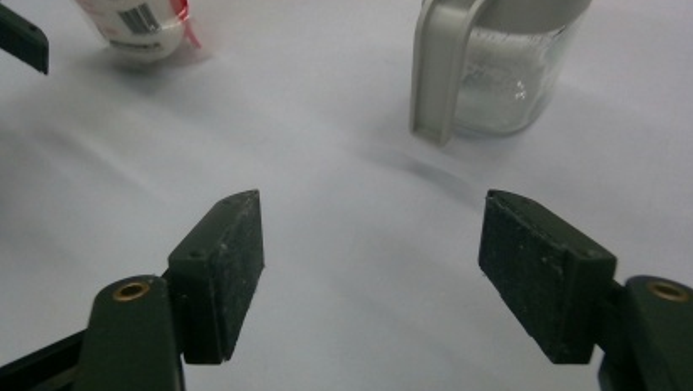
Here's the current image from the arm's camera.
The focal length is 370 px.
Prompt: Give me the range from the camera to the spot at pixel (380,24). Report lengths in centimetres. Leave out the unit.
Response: 29.5

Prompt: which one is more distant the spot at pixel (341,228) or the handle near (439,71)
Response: spot at pixel (341,228)

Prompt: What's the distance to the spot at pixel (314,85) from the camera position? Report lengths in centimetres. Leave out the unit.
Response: 26.6

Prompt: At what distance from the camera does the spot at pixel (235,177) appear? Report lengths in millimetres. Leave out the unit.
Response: 229

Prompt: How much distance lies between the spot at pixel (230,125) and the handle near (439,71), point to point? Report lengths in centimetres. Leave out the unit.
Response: 15.4

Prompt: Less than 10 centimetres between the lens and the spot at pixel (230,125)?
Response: no

